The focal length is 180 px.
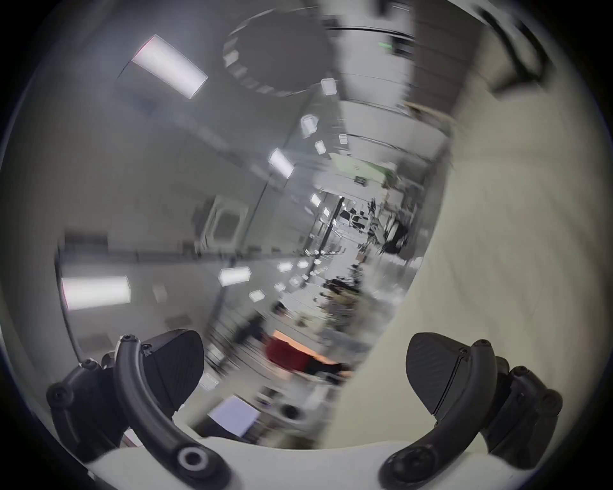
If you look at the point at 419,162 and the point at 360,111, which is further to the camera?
the point at 419,162

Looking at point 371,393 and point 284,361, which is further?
point 284,361

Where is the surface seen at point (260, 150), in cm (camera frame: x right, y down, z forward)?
(-172.1, -357.1, 603.6)

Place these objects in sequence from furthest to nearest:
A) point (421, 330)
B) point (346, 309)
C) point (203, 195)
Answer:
point (346, 309) > point (203, 195) > point (421, 330)

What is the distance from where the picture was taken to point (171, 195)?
365.2cm

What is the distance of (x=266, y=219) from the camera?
26.688ft

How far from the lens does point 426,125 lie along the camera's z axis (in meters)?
1.876

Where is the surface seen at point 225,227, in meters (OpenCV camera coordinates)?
(-1.626, -0.367, 3.390)

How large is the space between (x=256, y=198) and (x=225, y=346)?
6558 millimetres

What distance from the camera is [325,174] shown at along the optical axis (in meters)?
6.418

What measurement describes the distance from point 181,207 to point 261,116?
407.7 cm

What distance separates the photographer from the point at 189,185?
4062 millimetres

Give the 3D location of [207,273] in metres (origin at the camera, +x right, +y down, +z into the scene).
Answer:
(-3.575, 1.002, 5.901)

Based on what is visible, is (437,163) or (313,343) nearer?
(437,163)

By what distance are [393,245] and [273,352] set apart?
314.0 centimetres

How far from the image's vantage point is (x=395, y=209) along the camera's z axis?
3.982 m

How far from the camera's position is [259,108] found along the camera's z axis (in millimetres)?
4886

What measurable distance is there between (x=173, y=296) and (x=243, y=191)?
14.591 ft

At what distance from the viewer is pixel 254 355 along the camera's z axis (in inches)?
267.13

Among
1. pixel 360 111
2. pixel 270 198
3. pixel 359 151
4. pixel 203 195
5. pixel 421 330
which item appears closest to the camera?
pixel 421 330

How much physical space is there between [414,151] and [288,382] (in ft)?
14.538

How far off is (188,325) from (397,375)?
7.731 m

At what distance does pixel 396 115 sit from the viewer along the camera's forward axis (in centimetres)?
199.5
